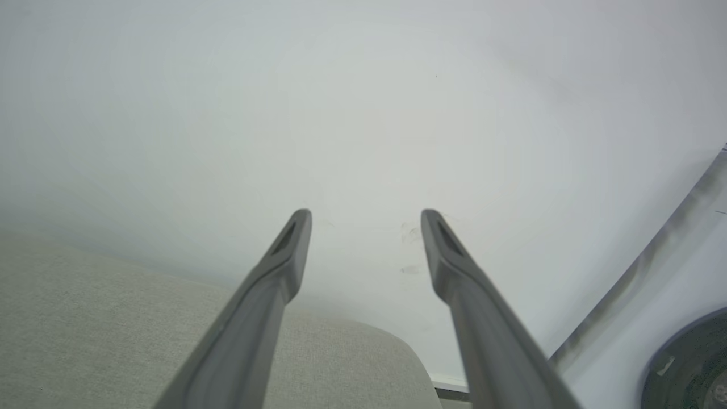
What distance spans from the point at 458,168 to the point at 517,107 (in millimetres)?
147

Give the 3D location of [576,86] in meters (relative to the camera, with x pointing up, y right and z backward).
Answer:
(0.204, 0.382, -0.482)

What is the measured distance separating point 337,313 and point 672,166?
784 millimetres

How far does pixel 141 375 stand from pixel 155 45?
451 millimetres

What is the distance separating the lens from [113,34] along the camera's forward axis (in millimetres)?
406

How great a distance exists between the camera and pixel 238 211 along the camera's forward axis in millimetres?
520

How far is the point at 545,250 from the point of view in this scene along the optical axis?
615 mm

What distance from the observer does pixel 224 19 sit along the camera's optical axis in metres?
0.413

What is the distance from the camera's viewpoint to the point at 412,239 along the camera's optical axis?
0.579 metres

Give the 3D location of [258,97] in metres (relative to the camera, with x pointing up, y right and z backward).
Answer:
(0.169, -0.170, -0.456)

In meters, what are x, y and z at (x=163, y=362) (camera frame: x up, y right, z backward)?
(-0.159, -0.194, -0.264)

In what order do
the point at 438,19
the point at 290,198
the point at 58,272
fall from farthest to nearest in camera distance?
the point at 290,198 > the point at 438,19 > the point at 58,272

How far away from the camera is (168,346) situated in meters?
0.280

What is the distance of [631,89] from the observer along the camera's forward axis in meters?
0.489

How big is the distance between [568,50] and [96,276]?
0.769 meters

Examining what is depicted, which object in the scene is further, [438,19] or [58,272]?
[438,19]

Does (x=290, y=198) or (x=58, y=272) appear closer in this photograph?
(x=58, y=272)

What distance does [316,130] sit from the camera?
483 mm

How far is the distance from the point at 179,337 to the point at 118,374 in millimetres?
61

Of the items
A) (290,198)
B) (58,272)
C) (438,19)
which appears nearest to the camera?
(58,272)

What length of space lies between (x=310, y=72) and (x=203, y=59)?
0.167 m

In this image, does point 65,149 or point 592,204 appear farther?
point 592,204

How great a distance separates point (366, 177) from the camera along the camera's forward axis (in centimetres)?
52.1
